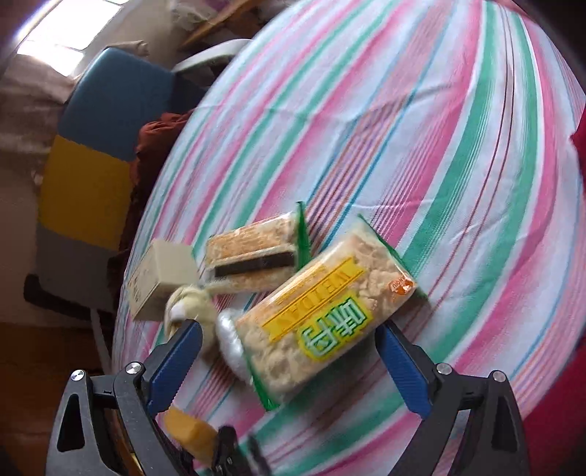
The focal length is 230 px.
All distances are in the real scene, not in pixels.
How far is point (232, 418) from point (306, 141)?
0.263 metres

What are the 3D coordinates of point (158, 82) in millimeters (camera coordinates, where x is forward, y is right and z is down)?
(518, -459, -615)

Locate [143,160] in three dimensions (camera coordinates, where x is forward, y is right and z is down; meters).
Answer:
(0.342, -0.279, -0.185)

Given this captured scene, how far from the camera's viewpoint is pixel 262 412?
15.5cm

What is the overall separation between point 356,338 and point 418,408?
0.047 m

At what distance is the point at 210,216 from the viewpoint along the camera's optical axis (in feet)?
0.731

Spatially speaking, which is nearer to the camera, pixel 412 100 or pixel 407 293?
pixel 407 293

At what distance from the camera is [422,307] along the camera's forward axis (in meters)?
0.107

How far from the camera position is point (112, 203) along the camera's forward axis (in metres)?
0.661

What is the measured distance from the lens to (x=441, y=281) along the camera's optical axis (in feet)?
0.338

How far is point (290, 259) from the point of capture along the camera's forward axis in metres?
0.143

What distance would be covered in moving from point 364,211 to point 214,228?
146mm

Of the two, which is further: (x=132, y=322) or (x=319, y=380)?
(x=132, y=322)

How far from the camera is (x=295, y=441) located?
0.133 metres

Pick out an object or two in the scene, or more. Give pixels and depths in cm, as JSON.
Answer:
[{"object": "sponge", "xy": [190, 435], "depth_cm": 14.8}, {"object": "beige box", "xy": [160, 282], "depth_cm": 18.1}, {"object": "snack pack", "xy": [322, 314], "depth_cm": 10.5}, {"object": "sock", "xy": [193, 304], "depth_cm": 14.8}]

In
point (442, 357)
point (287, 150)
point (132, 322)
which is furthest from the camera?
point (132, 322)

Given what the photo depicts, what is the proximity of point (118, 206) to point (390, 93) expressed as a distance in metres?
0.927

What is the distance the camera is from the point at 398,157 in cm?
12.6
